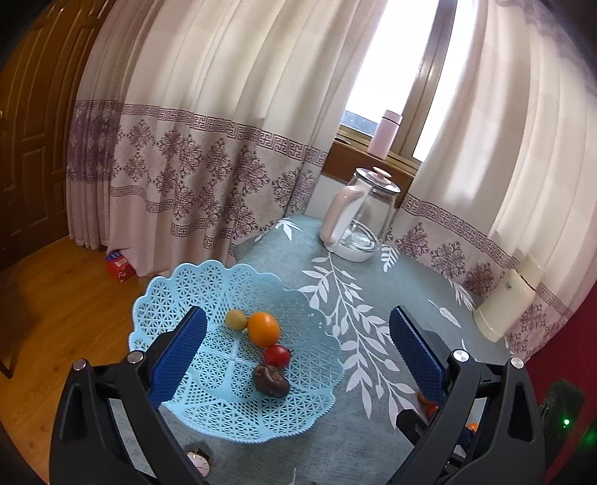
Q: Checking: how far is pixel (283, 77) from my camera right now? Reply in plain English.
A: The camera sees pixel (283, 77) at a depth of 54.2 cm.
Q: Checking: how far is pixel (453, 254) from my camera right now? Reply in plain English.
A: The camera sees pixel (453, 254) at a depth of 63.1 cm.
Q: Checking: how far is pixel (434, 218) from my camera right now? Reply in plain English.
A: The camera sees pixel (434, 218) at a depth of 62.6 cm.
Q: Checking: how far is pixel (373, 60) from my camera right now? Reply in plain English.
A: The camera sees pixel (373, 60) at a depth of 62.4 cm.
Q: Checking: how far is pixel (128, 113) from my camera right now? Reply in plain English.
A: The camera sees pixel (128, 113) at a depth of 69.3 cm.
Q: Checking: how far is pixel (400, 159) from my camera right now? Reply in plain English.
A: The camera sees pixel (400, 159) at a depth of 70.2 cm.
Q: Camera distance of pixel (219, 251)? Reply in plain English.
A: The z-distance from the camera to pixel (219, 251) is 85.6 cm.
